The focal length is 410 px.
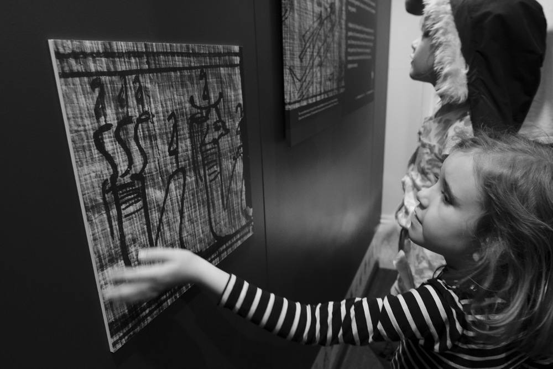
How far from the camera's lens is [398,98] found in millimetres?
2885

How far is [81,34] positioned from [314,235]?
1.13 m

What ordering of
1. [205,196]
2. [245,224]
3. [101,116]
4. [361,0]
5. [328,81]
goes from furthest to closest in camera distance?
[361,0]
[328,81]
[245,224]
[205,196]
[101,116]

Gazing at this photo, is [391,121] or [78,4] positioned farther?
[391,121]

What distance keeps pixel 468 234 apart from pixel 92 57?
0.68 m

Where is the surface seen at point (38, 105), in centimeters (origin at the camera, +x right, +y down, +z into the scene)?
(-27, -9, 47)

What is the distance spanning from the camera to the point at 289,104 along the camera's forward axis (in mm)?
1087

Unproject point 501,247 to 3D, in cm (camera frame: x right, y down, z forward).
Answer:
(40, 11, 72)

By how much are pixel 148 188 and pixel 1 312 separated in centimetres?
25

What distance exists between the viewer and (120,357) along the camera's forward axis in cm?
63

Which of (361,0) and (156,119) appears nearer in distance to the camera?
(156,119)

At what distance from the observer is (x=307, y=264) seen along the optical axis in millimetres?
1453

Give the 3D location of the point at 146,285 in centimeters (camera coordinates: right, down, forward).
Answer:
(-20, 16, 63)

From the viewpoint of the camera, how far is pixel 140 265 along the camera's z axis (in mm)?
637

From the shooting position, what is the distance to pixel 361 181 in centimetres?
226

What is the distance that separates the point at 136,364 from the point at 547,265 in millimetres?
722

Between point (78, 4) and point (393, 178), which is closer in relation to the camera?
point (78, 4)

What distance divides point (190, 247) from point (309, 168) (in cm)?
70

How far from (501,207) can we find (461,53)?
77 cm

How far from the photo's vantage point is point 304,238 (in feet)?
4.59

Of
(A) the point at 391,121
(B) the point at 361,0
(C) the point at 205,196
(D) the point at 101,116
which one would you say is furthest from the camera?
(A) the point at 391,121

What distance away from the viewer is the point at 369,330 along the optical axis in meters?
0.77

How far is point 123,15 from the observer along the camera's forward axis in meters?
0.57
